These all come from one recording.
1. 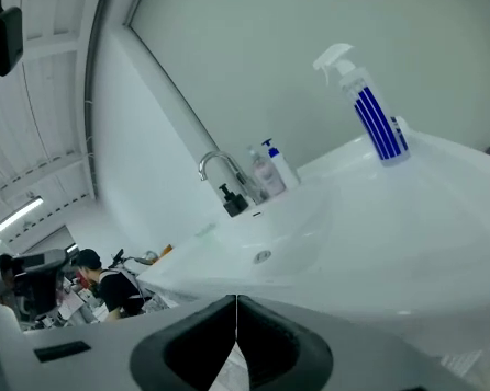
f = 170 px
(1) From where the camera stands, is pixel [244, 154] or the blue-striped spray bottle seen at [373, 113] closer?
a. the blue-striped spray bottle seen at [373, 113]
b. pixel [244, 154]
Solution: a
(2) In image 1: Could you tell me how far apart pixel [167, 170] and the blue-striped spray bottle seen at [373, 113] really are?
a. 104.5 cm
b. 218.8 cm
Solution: a
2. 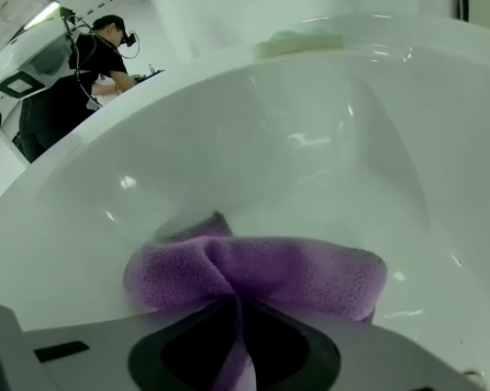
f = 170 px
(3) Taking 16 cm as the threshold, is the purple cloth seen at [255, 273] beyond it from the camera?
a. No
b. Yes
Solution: a
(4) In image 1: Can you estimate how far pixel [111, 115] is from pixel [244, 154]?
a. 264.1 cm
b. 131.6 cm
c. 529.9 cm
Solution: b
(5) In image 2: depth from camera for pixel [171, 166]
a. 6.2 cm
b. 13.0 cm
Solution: b
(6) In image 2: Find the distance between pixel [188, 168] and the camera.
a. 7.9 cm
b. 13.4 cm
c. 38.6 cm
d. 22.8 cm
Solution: b
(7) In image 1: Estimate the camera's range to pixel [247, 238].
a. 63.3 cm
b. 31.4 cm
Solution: a
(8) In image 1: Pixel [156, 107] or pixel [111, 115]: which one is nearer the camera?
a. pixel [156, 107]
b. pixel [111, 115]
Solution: a
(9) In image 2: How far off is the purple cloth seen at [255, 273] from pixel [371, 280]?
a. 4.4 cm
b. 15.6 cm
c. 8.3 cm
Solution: c
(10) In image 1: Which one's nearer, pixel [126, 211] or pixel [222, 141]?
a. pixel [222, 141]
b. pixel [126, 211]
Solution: a
